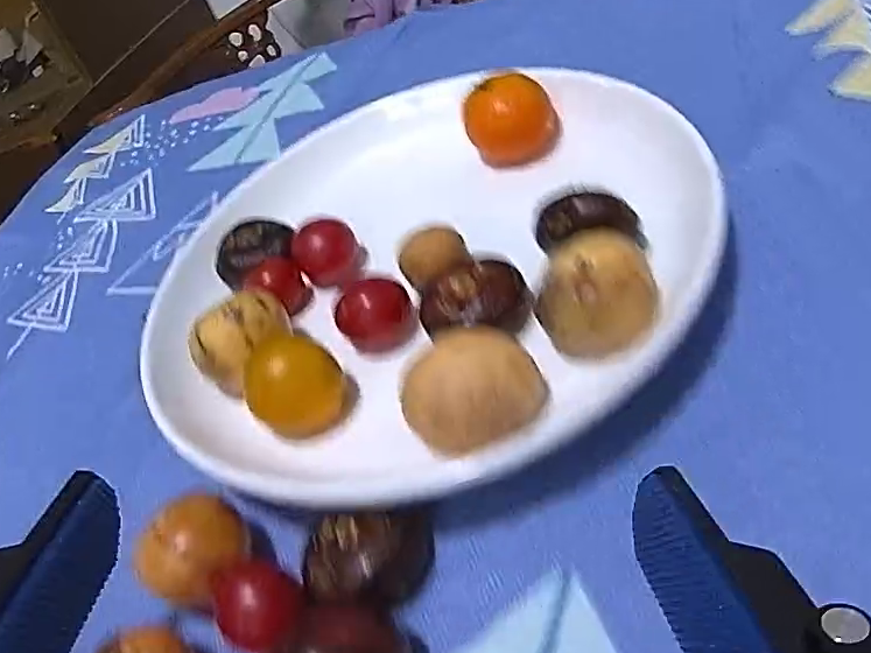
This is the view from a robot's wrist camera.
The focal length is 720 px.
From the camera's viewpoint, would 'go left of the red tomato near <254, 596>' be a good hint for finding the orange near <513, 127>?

no

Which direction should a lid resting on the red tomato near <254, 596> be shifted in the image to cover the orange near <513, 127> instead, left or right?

right

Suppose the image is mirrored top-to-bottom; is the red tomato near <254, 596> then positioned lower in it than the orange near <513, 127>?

no

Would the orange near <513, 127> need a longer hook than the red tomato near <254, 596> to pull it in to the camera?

yes

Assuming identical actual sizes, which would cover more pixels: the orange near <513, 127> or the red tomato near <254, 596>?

the red tomato

